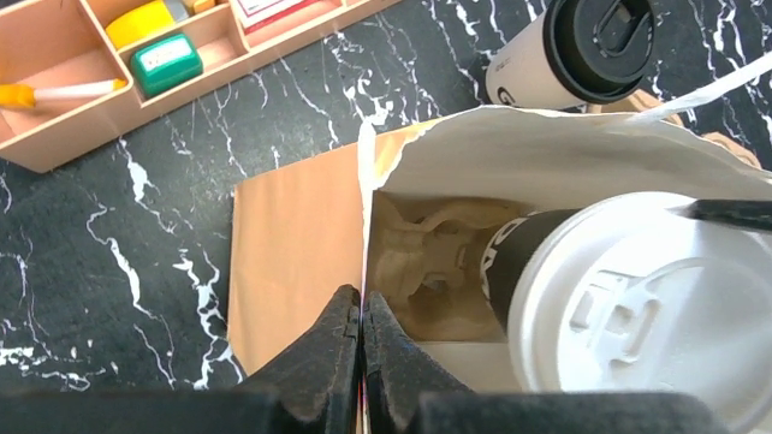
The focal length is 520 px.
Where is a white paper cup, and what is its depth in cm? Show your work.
Location: (574, 63)
Edge pixels: (508, 43), (652, 43)
Span in pixels = 652 - 508 = 144 px
Physical span ≈ 10.1 cm
Depth = focal length × physical span / span in pixels = 520 × 10.1 / 144 = 36.5 cm
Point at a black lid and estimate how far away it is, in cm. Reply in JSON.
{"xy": [599, 23], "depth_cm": 34.6}
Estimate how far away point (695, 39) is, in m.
0.533
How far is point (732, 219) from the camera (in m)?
0.142
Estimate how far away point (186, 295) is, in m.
0.380
